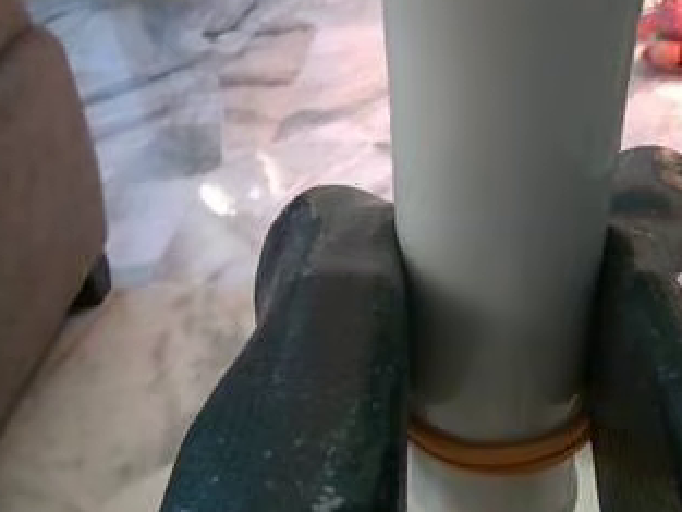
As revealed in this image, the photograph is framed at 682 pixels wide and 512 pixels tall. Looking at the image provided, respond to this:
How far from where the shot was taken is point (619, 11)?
6.6cm

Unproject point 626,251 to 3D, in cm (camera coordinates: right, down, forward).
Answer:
(2.7, 0.0, 8.1)

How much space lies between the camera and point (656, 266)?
0.08 m

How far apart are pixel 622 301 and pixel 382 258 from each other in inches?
0.86

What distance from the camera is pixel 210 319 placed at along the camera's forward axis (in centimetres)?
130.6

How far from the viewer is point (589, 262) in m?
0.08

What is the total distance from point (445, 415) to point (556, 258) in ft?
0.07

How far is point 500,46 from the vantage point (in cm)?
6.5

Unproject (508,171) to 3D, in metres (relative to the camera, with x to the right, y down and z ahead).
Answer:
(0.014, -0.007, 0.071)

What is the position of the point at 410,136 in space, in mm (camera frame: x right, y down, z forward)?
(6, -10, 75)

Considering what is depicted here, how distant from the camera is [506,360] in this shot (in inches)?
3.29

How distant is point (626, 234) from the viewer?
0.08 meters

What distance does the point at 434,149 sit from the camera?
73 millimetres

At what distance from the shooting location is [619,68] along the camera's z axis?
0.07m
